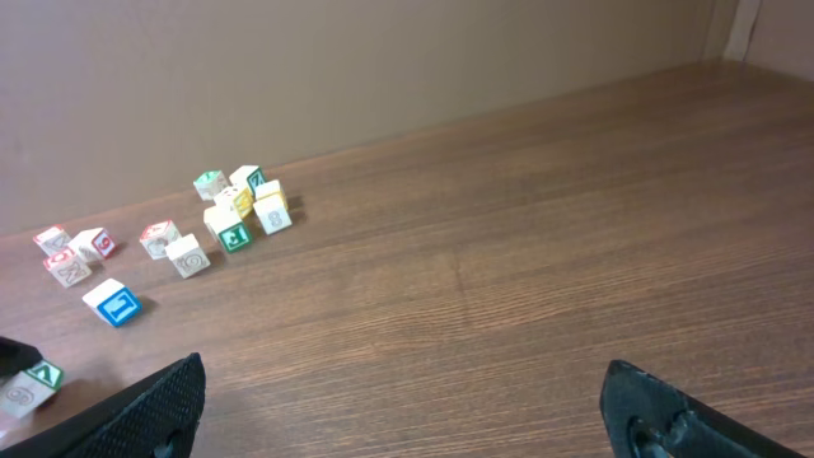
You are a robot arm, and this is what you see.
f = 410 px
Q1. will need to grip the blue-edged cube located at (111, 300), how wide is it
Answer in millimeters.
A1. 43 mm.

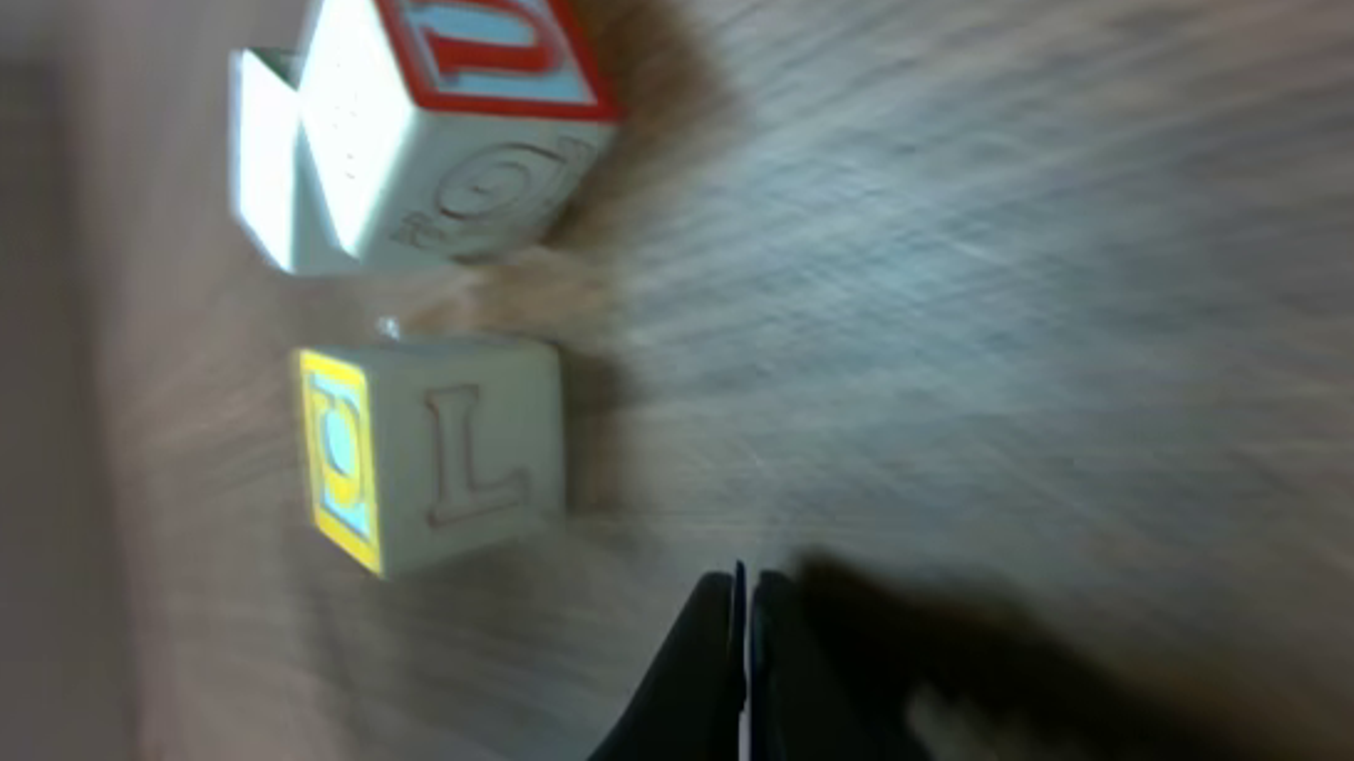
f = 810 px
Q2. will need to grip the yellow-faced cube located at (435, 415), how wide is it
Answer in millimeters.
A2. 39 mm.

